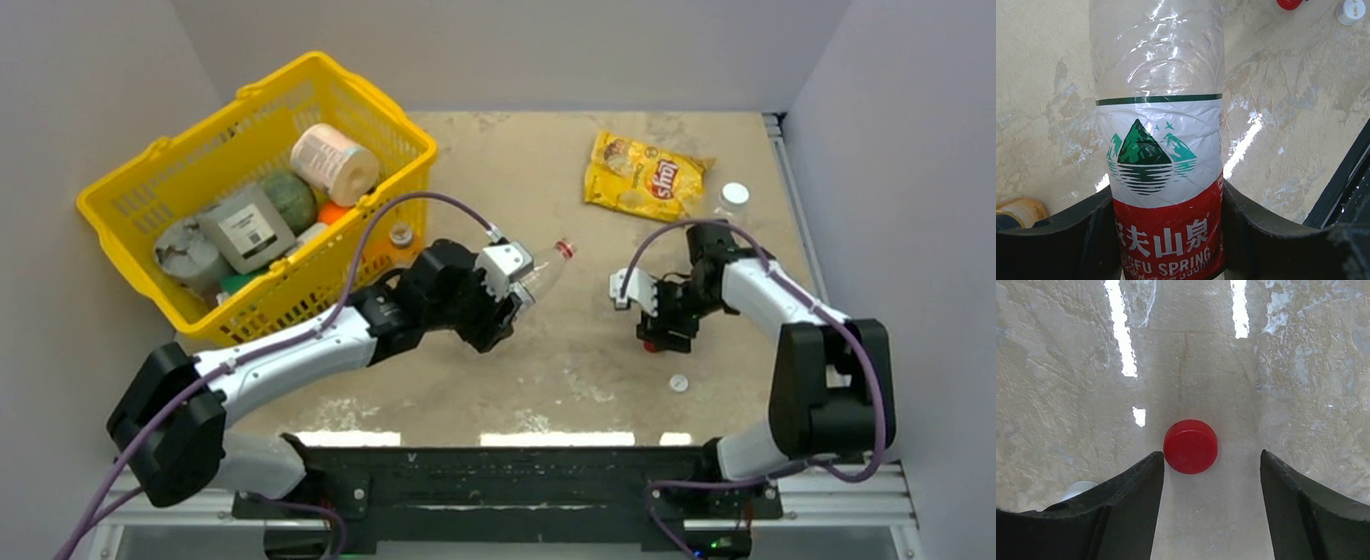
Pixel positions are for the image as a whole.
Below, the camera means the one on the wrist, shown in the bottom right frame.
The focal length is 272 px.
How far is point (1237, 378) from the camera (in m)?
0.153
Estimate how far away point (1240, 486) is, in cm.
18.0
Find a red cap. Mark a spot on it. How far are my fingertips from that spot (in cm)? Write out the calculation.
Where the fingertips would meet: pixel (1211, 456), depth: about 14.9 cm
Red cap: pixel (1190, 446), depth: about 15.5 cm
Ahead = object depth - fingertip depth = 15.5 - 14.9 = 0.6 cm
Right of the fingertips: about -1.2 cm
Down from the fingertips: about -0.5 cm
Straight-line distance = sqrt(ahead^2 + right^2 + down^2) = sqrt(0.6^2 + (-1.2)^2 + (-0.5)^2) = 1.4 cm
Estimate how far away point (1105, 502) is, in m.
0.078
